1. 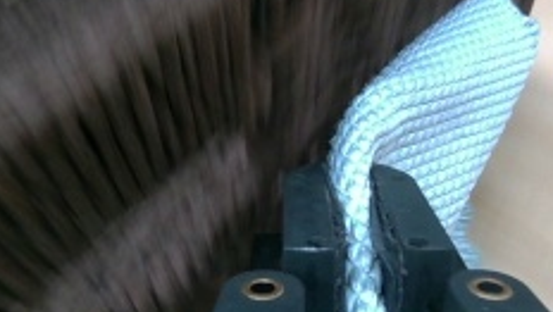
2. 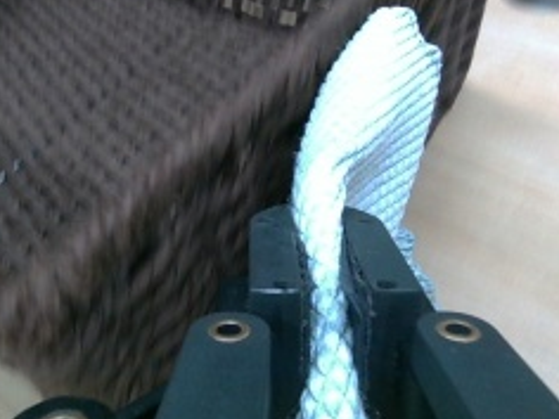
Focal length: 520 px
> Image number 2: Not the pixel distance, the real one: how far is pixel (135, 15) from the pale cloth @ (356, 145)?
Straight-line distance, pixel (135, 15) to the pale cloth @ (356, 145): 11.9 inches.
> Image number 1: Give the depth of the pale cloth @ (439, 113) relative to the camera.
The pale cloth @ (439, 113) appears at a camera distance of 5.1 inches.
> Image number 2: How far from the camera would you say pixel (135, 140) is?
Measured from the camera, pixel (135, 140) is 11.0 inches away.
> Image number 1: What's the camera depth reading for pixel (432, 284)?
The distance between the lens and pixel (432, 284) is 3.0 inches.
